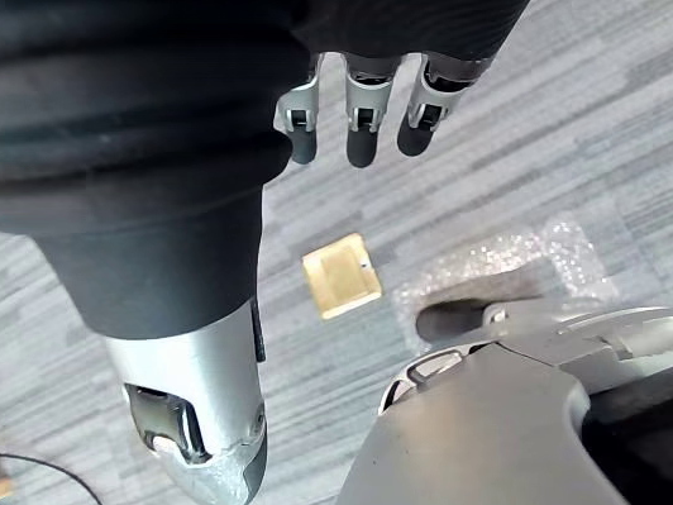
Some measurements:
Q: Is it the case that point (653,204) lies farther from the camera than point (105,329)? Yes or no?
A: yes
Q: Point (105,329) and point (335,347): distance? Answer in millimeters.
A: 582 millimetres
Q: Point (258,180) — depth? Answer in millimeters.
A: 60 millimetres
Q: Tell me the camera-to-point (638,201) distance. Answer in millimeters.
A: 560 millimetres
